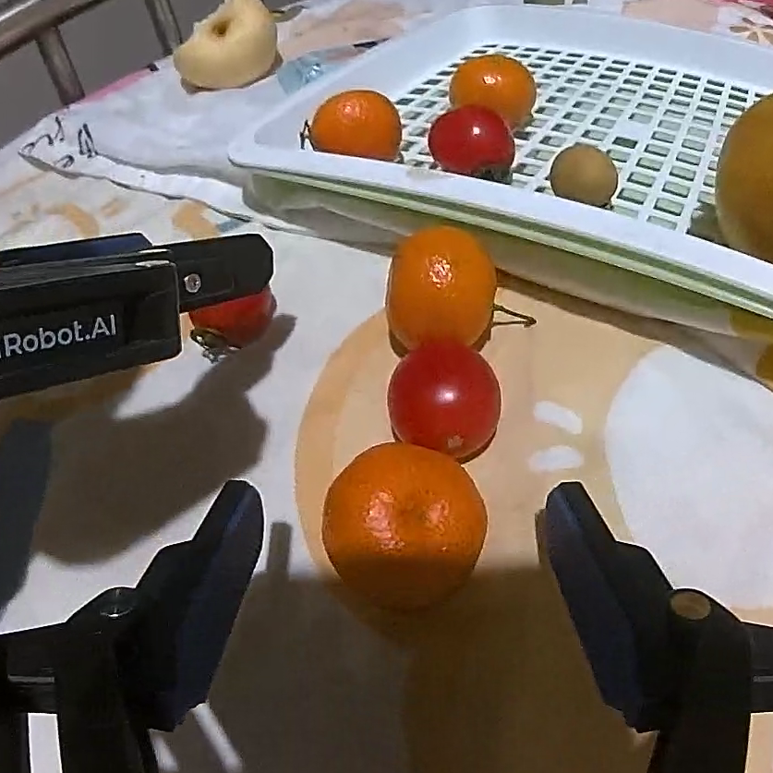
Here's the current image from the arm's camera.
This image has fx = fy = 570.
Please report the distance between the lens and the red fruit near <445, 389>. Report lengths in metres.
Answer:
0.144
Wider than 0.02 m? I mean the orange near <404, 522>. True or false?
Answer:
True
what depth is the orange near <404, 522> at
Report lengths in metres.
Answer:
0.114
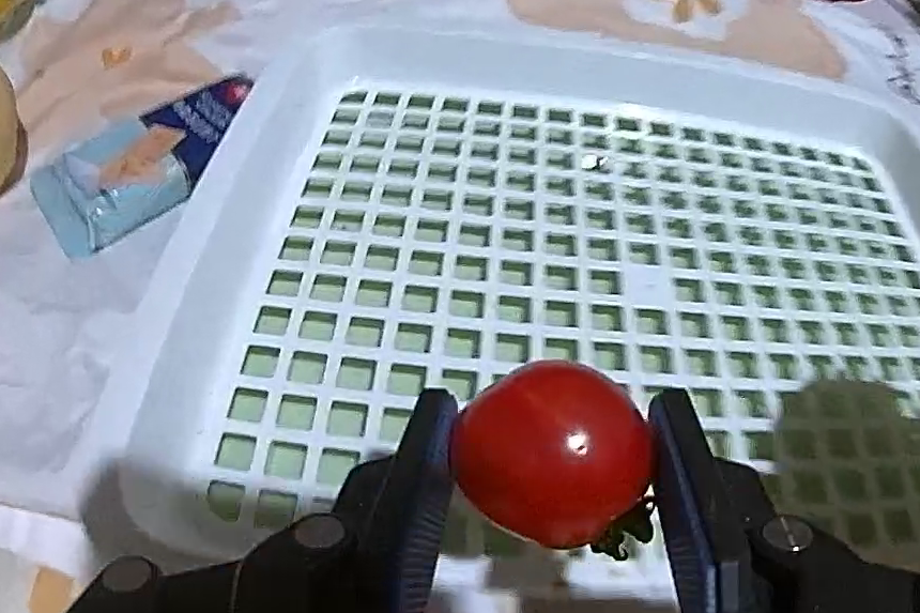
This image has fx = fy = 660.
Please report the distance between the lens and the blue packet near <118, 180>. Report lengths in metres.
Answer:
0.216
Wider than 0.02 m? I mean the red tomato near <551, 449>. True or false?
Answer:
True
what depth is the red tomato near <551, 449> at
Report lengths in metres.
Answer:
0.100
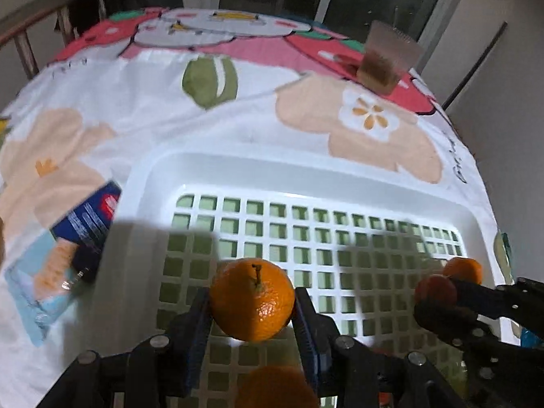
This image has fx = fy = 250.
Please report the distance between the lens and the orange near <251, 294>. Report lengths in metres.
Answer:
0.100
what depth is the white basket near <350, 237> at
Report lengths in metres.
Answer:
0.168
